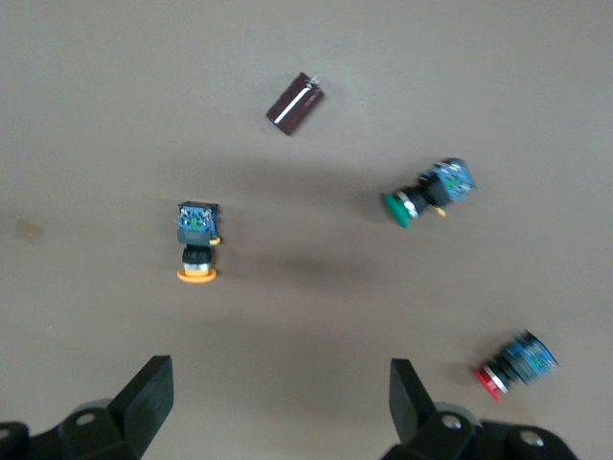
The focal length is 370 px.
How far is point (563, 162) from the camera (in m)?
0.363
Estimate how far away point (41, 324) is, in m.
0.431
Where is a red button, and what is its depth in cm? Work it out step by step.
Position in the image: (512, 365)
Opposite edges: (486, 388), (544, 345)
Apparent span = √((544 − 486)² + (388 − 345)²) = 72 px
Real span ≈ 7.8 cm
Depth = focal length × real span / apparent span = 370 × 7.8 / 72 = 40.1 cm
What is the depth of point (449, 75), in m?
0.345
